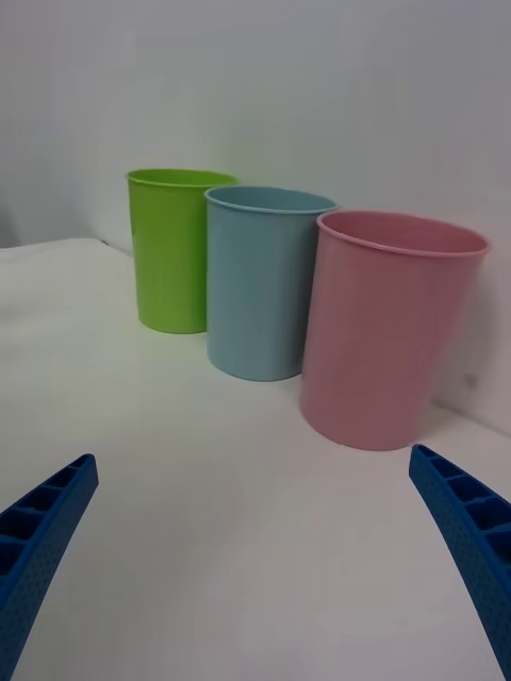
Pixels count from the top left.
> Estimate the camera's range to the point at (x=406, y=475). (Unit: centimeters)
about 42 cm
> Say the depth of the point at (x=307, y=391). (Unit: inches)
about 19 in
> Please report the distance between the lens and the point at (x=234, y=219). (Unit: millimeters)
about 455 mm
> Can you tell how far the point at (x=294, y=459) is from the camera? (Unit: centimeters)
about 43 cm
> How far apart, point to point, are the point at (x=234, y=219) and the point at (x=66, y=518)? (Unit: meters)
about 0.39 m
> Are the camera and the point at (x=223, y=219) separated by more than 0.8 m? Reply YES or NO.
NO
